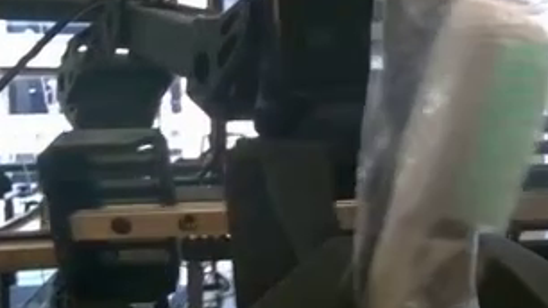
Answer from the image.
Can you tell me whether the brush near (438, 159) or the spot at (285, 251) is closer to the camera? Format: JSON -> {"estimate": "brush near (438, 159)"}
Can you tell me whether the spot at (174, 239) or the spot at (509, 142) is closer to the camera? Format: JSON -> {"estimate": "spot at (509, 142)"}
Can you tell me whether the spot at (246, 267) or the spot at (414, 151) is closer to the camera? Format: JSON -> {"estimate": "spot at (414, 151)"}
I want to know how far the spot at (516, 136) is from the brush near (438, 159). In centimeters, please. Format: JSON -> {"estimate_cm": 1.1}
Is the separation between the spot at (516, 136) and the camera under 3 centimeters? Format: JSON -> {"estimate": false}
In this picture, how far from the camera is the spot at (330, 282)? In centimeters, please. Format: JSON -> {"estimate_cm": 8.3}
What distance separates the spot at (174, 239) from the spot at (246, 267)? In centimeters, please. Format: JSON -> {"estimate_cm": 4.4}
